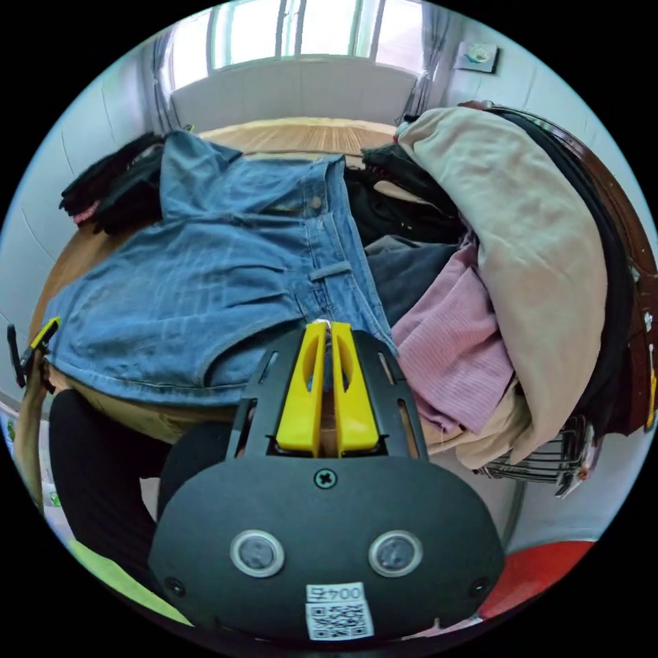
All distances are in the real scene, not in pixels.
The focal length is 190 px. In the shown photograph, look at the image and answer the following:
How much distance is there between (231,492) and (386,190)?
534mm

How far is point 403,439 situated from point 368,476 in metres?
0.022

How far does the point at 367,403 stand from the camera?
74 millimetres

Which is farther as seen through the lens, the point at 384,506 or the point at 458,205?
the point at 458,205

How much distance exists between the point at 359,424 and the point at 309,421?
0.019 meters

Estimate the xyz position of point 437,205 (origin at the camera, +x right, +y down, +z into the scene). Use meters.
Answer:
(0.245, -0.299, 0.341)

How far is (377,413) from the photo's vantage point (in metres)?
0.070

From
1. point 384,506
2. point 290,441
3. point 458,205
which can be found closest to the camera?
point 384,506

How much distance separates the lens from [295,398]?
0.075 meters

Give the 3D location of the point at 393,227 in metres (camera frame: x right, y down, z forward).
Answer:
(0.122, -0.212, 0.332)

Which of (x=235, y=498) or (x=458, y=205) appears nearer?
(x=235, y=498)

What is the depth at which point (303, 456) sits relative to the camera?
6.2 cm

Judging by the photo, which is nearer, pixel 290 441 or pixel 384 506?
pixel 384 506

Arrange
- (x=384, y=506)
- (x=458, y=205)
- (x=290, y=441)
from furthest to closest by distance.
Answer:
(x=458, y=205), (x=290, y=441), (x=384, y=506)

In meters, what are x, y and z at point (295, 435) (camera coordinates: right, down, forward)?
(-0.013, 0.036, 0.063)

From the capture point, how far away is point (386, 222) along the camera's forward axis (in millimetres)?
339

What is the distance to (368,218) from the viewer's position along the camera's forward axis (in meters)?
0.337

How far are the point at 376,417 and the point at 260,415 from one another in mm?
45

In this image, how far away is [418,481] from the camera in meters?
0.043

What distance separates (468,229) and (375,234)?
165 millimetres

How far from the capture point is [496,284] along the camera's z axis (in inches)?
7.27

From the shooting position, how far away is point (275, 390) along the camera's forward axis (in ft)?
0.254
